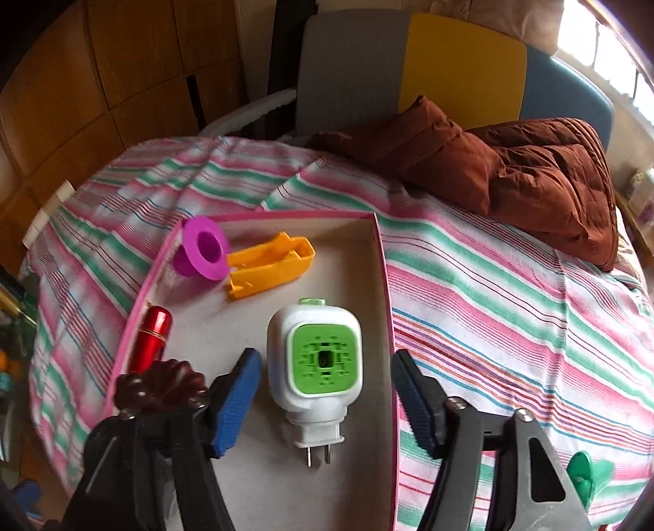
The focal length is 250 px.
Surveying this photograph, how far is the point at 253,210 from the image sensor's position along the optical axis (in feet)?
0.849

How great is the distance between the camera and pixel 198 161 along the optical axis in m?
0.349

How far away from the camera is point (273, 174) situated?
0.299 m

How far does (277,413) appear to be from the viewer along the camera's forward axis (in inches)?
5.57

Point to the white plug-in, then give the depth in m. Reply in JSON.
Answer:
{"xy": [315, 360], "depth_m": 0.114}

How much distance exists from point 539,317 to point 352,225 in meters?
0.205

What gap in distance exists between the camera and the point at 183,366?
128 millimetres

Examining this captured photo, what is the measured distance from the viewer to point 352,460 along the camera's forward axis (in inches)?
4.81

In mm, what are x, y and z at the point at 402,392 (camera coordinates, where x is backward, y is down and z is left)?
(-95, 45, -32)

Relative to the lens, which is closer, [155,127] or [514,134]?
[514,134]

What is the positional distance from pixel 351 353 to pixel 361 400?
0.145 ft

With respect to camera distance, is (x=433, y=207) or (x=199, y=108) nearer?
(x=433, y=207)

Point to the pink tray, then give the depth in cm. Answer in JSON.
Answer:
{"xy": [379, 266], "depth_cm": 17.0}

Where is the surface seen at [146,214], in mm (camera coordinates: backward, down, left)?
(-280, -101, 252)

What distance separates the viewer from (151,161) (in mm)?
405

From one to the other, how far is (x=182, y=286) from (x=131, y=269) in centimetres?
9.7

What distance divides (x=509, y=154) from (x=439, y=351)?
36.1 centimetres

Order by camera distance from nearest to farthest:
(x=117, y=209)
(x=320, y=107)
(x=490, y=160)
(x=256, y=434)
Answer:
(x=256, y=434) < (x=490, y=160) < (x=117, y=209) < (x=320, y=107)

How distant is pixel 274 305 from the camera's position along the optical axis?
0.187 meters
